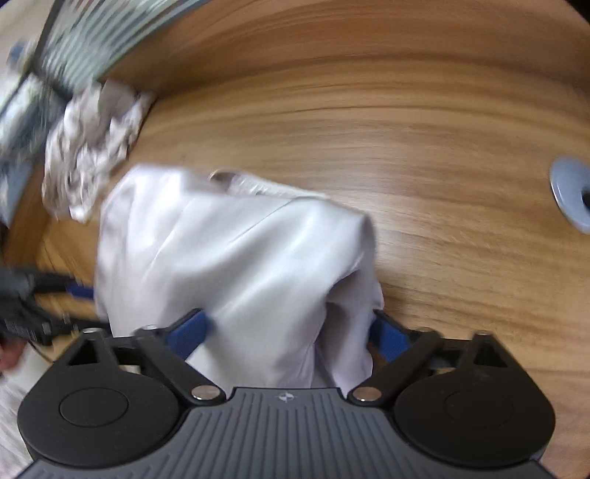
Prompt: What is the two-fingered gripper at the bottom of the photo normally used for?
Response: It is used for grasping and holding objects.

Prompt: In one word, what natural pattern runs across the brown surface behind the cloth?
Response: Woodgrain

Prompt: What's the distance to the spot at pixel <92, 147> from the camera position?
Response: 46.2 centimetres

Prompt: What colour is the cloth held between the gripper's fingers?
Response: White or off-white

Prompt: Which one is closer to the lens, point <493, 259> or point <202, 118>, in this image?
Response: point <493, 259>

Prompt: What's the distance between the spot at pixel <92, 147> and point <505, 265>?
Response: 68.6 centimetres

